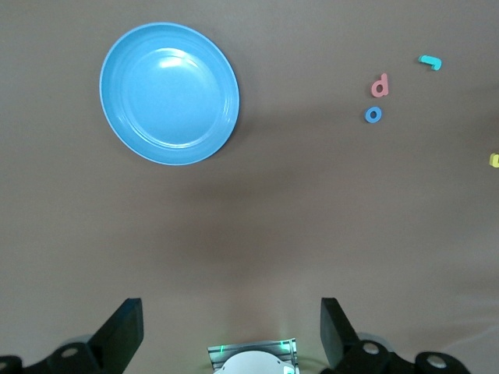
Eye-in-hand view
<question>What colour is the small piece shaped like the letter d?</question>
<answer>The d-shaped piece is pinkish red.</answer>
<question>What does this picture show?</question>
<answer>A round dish and a few small colourful letter-shaped pieces lie on a plain greyish-brown surface, with dark gripper parts at the bottom edge.</answer>
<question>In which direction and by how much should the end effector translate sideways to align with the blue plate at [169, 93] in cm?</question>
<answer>left 11.2</answer>
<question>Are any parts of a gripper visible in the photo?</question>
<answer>Yes, at the bottom.</answer>
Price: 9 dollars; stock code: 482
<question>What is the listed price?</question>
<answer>The listed price is 9 dollars.</answer>
